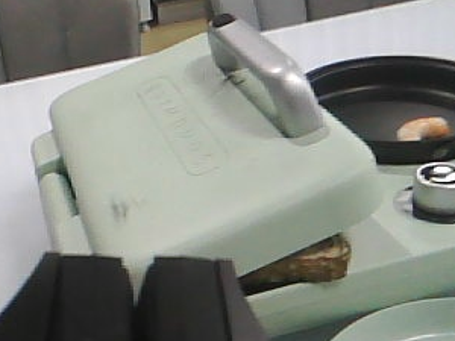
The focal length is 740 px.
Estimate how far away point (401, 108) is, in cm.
60.4
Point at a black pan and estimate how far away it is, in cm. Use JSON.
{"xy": [375, 93], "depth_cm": 63.3}
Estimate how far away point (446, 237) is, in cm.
43.5
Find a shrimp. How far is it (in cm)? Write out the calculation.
Location: (426, 128)
Edge pixels: (397, 131), (448, 125)
Apparent size = √((448 - 397)² + (131 - 125)²) = 51 px
Physical size ≈ 3.6 cm
Distance = focal length · physical size / apparent size = 740 · 3.6 / 51 = 52.2 cm
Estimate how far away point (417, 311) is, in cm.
43.6
